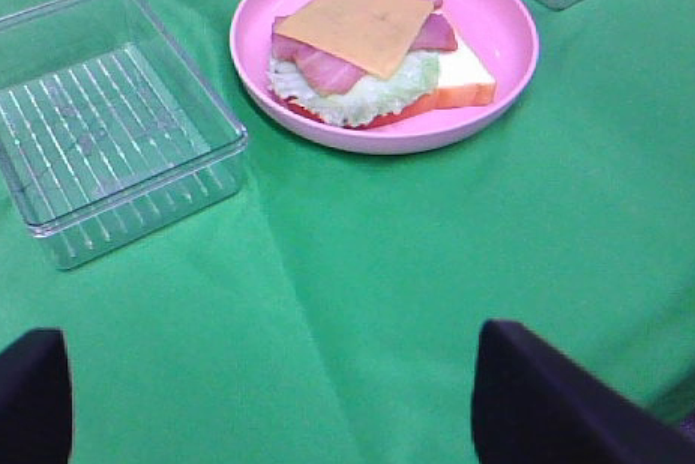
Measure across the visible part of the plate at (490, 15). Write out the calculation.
Physical span ≈ 20.7 cm
Opposite edges: (230, 48), (538, 48)
Span in the image = 538 - 230 = 308 px
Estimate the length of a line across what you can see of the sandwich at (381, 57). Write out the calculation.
Physical span ≈ 14.2 cm
Opposite edges: (268, 62), (475, 53)
Span in the image = √((475 - 268)² + (62 - 53)²) = 207 px
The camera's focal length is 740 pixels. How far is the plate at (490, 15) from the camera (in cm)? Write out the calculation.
Distance from the camera = focal length · physical span / span in the image = 740 · 20.7 / 308 = 49.7 cm
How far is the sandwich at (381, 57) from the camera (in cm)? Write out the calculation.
Distance from the camera = focal length · physical span / span in the image = 740 · 14.2 / 207 = 50.8 cm
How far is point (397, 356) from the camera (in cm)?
38.6
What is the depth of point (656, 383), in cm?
38.6
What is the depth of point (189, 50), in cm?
55.2
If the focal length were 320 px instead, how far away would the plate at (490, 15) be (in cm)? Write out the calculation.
Distance from the camera = focal length · physical span / span in the image = 320 · 20.7 / 308 = 21.5 cm
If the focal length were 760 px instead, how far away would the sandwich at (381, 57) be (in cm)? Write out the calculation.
Distance from the camera = focal length · physical span / span in the image = 760 · 14.2 / 207 = 52.1 cm
